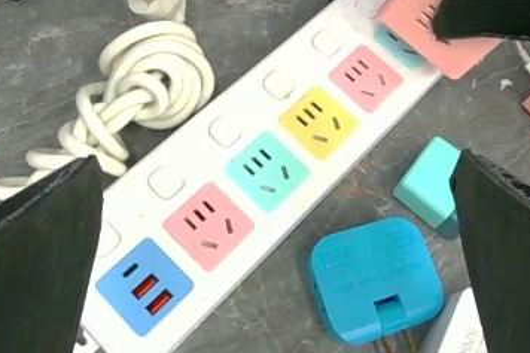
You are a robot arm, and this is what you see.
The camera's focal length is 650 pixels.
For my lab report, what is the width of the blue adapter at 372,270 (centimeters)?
approximately 6.6cm
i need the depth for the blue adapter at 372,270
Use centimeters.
approximately 33.8cm
